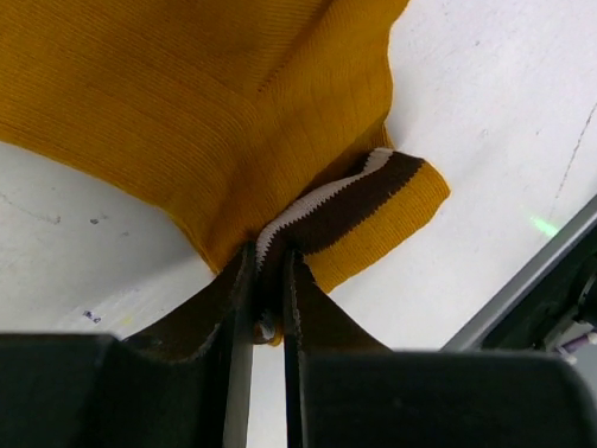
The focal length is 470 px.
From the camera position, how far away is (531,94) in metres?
0.205

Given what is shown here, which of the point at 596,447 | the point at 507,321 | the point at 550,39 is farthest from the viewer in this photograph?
the point at 507,321

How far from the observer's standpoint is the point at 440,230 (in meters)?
0.217

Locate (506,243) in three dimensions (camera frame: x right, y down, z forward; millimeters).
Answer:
(114, 11, 257)

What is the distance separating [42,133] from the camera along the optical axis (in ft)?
0.338

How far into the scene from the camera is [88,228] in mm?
127

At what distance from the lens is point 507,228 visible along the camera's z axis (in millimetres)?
250

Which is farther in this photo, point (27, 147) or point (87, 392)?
point (27, 147)

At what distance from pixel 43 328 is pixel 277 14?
11.0 cm

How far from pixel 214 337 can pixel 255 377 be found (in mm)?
126

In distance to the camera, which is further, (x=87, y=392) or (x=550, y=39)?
(x=550, y=39)

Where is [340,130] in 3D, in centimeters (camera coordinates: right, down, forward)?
(1.3, -2.9, 14.2)

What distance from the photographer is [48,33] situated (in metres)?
0.094

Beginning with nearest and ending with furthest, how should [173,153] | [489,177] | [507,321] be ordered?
[173,153] < [489,177] < [507,321]

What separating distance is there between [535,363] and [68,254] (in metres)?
0.124

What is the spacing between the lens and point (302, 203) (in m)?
0.148

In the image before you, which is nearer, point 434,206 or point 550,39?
point 434,206

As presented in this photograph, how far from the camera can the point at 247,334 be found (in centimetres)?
11.6

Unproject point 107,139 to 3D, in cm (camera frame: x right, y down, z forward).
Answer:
(-4.6, -2.1, 11.1)

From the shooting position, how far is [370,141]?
0.159m

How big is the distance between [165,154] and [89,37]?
0.033 metres

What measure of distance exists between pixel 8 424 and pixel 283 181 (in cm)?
11.3
